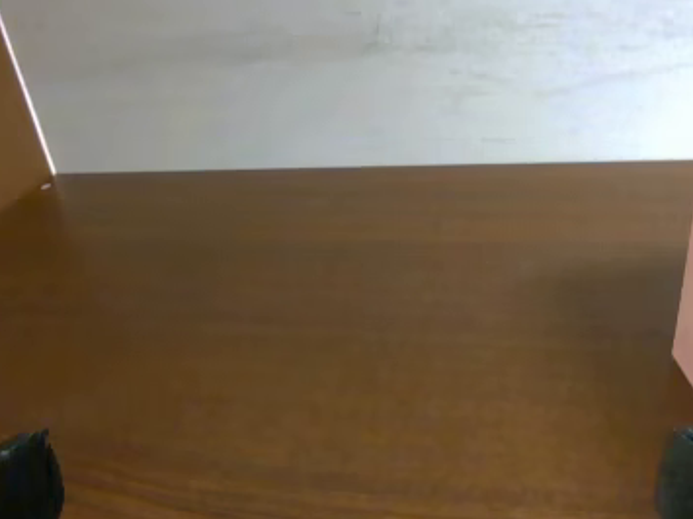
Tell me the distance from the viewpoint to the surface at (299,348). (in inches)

16 in.

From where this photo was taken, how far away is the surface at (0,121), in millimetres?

672 mm.

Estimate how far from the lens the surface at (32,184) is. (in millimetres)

718 mm.

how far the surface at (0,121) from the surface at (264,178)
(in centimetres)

29 cm.

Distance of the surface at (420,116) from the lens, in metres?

0.61 m.

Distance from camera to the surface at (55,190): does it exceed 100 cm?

No.

